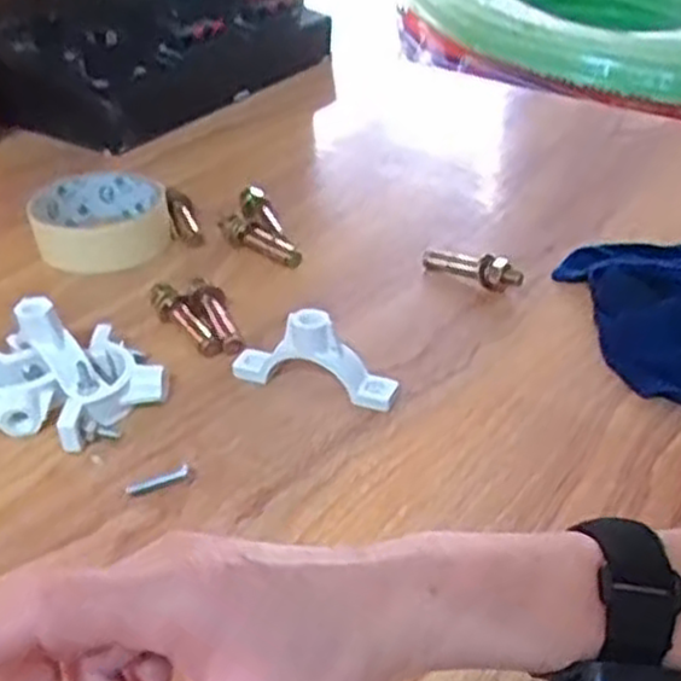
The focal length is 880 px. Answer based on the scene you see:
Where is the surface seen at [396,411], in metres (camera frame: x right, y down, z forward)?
(0.029, 0.037, 0.455)

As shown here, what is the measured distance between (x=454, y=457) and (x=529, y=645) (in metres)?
0.171

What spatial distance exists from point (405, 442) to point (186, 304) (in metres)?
0.169

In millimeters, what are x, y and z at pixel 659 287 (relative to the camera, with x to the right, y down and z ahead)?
(184, -29, 504)

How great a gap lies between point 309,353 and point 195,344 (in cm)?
8.1

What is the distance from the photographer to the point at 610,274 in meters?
0.524

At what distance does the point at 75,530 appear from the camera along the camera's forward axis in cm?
38.7

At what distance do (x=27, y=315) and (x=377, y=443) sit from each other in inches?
7.37

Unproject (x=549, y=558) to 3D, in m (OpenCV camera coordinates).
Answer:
(0.068, 0.070, 0.273)

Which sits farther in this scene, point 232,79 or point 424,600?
point 232,79

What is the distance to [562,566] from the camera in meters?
0.271

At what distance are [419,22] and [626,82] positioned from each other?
0.828 feet

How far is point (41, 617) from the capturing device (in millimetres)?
211

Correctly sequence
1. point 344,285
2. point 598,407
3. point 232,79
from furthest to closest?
1. point 232,79
2. point 344,285
3. point 598,407

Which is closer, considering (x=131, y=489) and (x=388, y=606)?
(x=388, y=606)

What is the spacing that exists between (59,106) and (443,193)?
0.333 meters

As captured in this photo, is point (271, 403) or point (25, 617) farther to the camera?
point (271, 403)

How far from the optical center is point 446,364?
49.3 centimetres

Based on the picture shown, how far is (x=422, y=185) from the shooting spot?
0.682 meters

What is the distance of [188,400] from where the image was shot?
46.4cm

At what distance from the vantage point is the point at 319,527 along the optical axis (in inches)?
15.21

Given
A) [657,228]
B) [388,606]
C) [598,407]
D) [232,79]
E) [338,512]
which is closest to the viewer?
[388,606]

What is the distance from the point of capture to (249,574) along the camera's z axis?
23.2 centimetres
